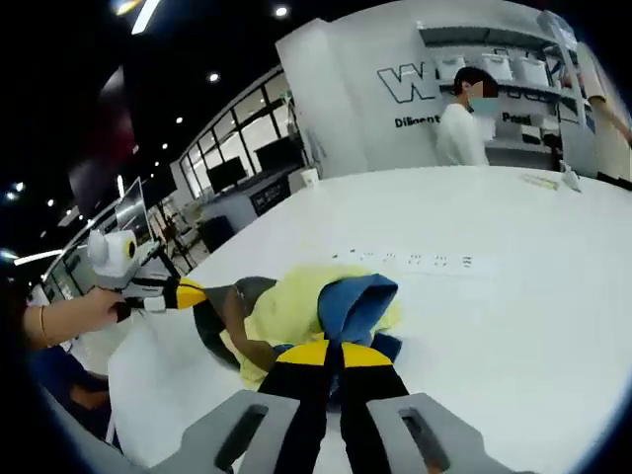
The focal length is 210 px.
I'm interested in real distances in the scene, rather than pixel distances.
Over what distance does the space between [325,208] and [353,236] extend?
6.19 inches

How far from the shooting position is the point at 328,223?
49.6cm

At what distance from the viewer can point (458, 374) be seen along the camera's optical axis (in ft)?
0.587

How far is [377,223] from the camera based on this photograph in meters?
0.488

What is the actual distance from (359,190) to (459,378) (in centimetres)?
61.8

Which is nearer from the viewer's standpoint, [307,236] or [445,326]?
[445,326]

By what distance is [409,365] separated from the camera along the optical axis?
20.5 centimetres

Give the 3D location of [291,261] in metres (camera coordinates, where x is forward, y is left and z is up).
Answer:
(0.385, 0.064, -0.030)

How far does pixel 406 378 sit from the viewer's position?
19.1cm

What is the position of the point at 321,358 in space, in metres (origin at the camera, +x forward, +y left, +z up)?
(0.089, 0.002, -0.054)

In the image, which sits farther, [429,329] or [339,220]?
[339,220]

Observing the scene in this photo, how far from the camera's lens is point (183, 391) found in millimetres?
168

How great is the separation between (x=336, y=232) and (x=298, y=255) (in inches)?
4.23

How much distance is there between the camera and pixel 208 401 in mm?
165

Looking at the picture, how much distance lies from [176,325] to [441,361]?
0.387 meters

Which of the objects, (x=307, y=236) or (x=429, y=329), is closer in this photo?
(x=429, y=329)

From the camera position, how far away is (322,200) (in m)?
0.619
